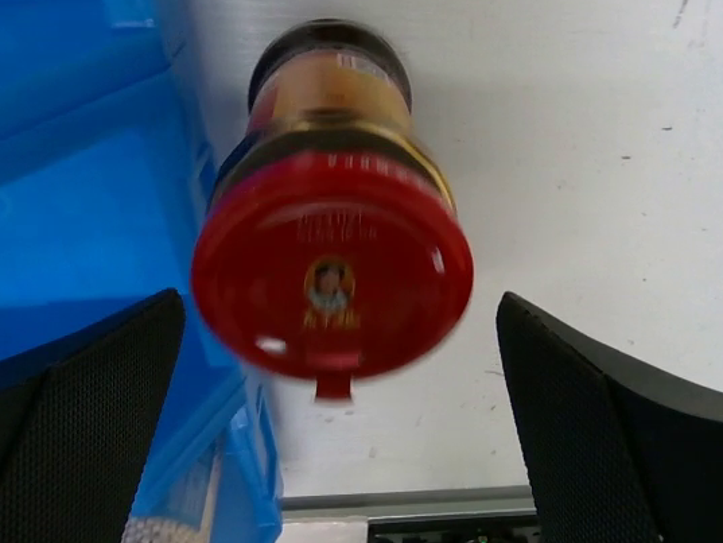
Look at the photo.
Looking at this frame, should the TCP go left to align with the blue bin seen at <42, 229>?
(1) No
(2) Yes
=> (2) Yes
Is the red-capped jar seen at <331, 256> inside 0.96 in of the manipulator's finger tips?
(1) No
(2) Yes
=> (1) No
The blue bin seen at <42, 229>: how far in front of the fingers, along the direction the hand points?
(1) 30.2 in
(2) 14.6 in
(3) 3.4 in
(4) 7.0 in
=> (3) 3.4 in
